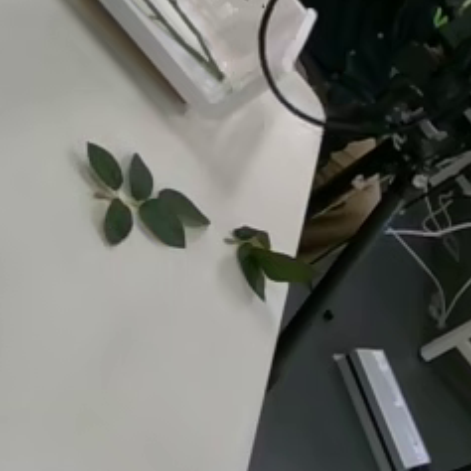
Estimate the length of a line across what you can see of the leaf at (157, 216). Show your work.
True size ≈ 5.2 cm
Edge pixels: (143, 202), (183, 243)
Size in the image = √((183 - 143)² + (243 - 202)²) = 57 px
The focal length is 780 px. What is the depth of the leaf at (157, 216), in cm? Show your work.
Depth = focal length · true size / size in the image = 780 · 5.2 / 57 = 71.2 cm
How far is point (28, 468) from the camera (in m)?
0.437
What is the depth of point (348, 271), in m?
1.357
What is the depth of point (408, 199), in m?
1.350
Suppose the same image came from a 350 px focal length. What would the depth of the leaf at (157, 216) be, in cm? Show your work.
Depth = focal length · true size / size in the image = 350 · 5.2 / 57 = 31.9 cm
